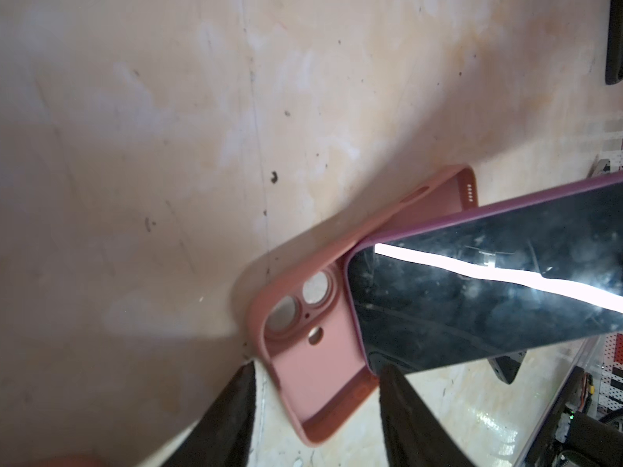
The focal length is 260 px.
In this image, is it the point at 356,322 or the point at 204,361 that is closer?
the point at 204,361

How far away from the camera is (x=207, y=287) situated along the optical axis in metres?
0.09

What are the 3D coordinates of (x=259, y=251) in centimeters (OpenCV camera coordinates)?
(-1.9, 0.6, 9.7)

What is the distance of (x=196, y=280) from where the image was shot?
0.09 meters

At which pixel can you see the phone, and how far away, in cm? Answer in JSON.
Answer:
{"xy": [485, 315], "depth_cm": 11.7}

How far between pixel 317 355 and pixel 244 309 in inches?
1.63

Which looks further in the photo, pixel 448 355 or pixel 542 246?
pixel 448 355

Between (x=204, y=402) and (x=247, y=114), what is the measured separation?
0.09m

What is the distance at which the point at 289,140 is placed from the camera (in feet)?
0.31

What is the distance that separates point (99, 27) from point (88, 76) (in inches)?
0.45

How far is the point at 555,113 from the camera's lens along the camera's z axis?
232 millimetres

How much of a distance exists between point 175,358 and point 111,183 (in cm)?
5.4

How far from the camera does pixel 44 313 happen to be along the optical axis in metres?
0.07

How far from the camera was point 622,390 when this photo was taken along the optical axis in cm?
54.2

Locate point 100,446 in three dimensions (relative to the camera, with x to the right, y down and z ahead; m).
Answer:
(-0.062, 0.058, 0.079)

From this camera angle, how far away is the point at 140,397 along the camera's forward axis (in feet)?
0.27

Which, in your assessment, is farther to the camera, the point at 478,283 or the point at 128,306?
the point at 478,283

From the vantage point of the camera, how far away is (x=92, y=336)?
0.246 feet
